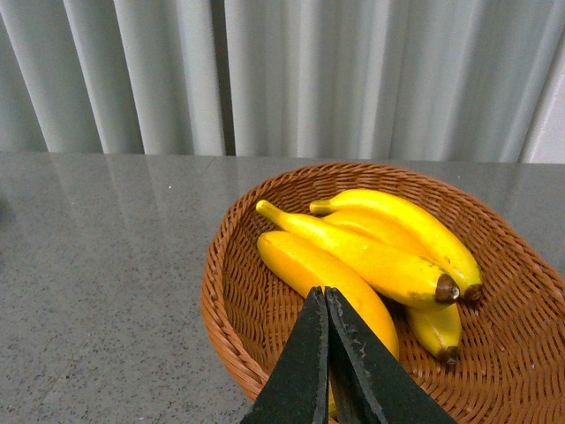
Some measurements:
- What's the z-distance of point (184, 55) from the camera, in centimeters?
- 57.3cm.
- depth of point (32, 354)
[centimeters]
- 27.2cm.
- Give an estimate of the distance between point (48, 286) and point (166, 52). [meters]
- 0.423m.
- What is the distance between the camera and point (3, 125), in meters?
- 0.666m.
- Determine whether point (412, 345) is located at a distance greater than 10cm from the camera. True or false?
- True.
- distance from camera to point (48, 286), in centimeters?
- 34.0cm.
